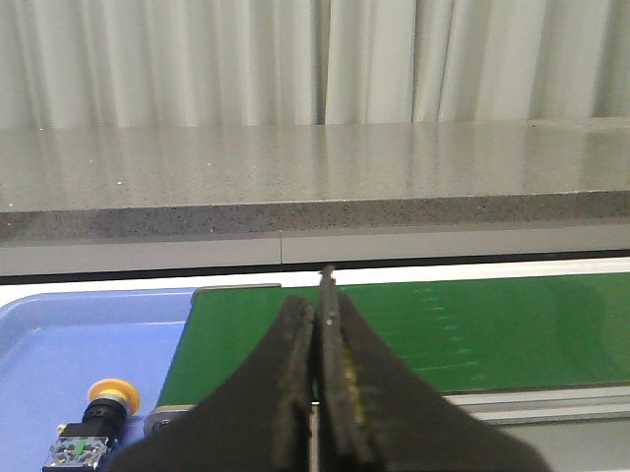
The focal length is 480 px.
> Give the depth of the green conveyor belt at pixel (443, 329) relative to the camera. Answer in mm. Format: JSON
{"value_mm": 370}
> Which sits closer to the camera, the blue tray at pixel (59, 335) or the point at (409, 218), in this frame? Format: JSON
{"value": "blue tray at pixel (59, 335)"}
> I'm checking: the point at (134, 305) further than 300mm from the camera? Format: JSON
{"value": true}
> At what distance from the camera does the point at (475, 19) appear? Answer in mm. Format: JSON
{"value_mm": 1073}
> How far back from the lens is the point at (148, 274)? Answer in mm. Format: JSON
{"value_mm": 617}
